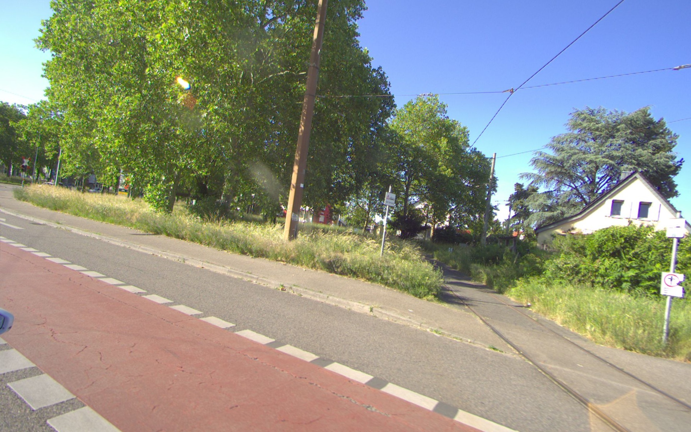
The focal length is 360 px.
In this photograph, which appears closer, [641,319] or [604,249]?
[641,319]

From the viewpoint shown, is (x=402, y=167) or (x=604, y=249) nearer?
(x=604, y=249)

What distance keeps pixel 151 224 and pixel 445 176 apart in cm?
3042

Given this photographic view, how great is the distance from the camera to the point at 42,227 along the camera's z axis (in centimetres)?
1376

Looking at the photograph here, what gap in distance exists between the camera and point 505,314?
869 cm

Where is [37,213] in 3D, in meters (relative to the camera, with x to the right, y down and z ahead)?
(-15.30, -0.57, 17.57)

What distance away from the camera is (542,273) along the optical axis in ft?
41.2

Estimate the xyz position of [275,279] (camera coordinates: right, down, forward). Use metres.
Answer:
(-1.68, 1.22, 8.35)

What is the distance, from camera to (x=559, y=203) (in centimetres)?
4081

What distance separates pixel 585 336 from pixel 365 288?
15.4ft

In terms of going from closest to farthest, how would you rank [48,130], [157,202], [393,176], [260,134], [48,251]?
[48,251]
[260,134]
[157,202]
[48,130]
[393,176]

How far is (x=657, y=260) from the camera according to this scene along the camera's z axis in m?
10.3

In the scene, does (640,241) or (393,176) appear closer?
(640,241)

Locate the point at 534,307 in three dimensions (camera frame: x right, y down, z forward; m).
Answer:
(5.23, 2.20, 9.90)

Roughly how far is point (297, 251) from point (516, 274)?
8433 mm

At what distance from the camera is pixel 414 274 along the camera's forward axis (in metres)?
9.09

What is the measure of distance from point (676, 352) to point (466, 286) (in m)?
7.29

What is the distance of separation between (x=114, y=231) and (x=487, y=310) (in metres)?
13.8

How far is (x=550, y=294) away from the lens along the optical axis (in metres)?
9.52

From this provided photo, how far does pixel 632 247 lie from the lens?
10875mm

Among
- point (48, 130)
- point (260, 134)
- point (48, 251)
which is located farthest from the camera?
point (48, 130)

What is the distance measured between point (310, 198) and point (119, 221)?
9.70m

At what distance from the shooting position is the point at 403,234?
1754 inches
